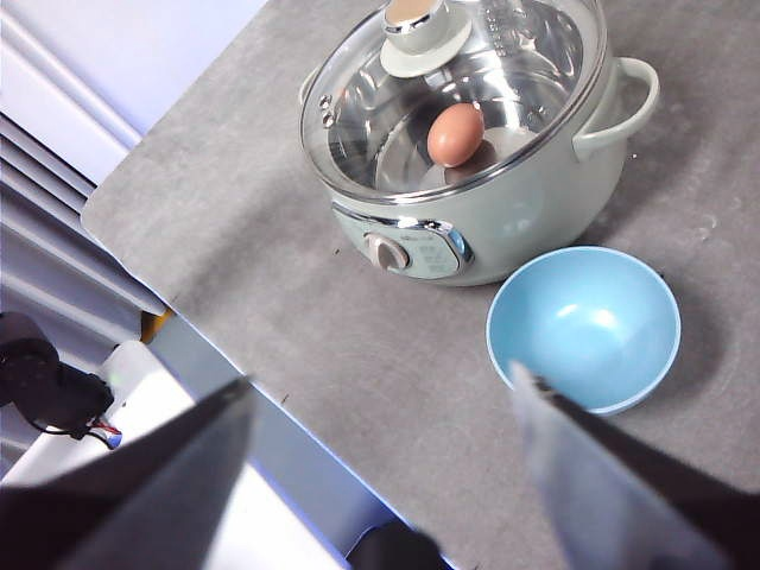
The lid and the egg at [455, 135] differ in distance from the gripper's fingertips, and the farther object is the lid.
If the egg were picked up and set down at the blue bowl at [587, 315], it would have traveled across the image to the right.
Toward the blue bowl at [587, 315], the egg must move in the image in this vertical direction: down.
